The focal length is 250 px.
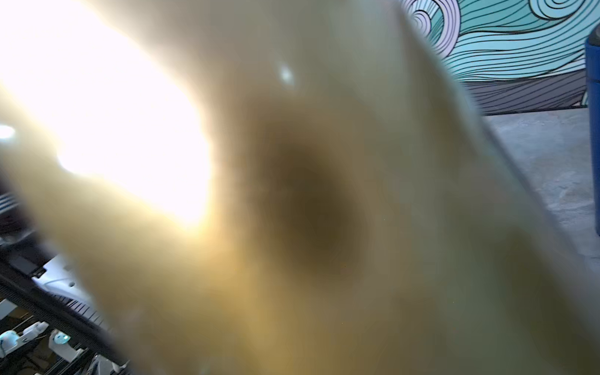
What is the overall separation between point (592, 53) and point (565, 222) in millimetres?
226

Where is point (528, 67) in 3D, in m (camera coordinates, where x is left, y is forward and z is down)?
(-0.489, 0.518, -0.239)

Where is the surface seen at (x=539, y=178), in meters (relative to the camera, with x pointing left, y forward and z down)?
(-0.401, 0.398, -0.014)

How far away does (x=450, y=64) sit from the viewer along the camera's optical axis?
649 millimetres

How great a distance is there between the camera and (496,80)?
0.583 meters

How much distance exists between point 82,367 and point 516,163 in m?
1.349

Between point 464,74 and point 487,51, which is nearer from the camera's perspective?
point 487,51

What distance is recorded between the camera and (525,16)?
48.2 cm

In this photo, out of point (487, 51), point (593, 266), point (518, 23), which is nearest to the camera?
point (593, 266)

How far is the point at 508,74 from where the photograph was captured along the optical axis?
555 millimetres

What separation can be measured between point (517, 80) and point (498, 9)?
148mm

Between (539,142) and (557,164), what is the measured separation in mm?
75

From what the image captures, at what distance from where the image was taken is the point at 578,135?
1.363 feet

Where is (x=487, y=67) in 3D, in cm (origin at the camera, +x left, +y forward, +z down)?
(-44.7, 58.4, -26.7)

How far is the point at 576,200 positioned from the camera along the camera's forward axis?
1.101 ft

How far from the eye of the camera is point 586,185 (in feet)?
1.126

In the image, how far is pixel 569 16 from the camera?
43.3cm

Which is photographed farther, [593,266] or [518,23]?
[518,23]

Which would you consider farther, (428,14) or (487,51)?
(428,14)

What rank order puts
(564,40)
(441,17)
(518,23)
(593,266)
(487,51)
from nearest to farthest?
(593,266)
(564,40)
(518,23)
(487,51)
(441,17)

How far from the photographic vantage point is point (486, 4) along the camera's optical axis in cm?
52.1

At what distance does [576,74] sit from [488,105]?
0.168 meters

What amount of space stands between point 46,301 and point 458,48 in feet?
3.534
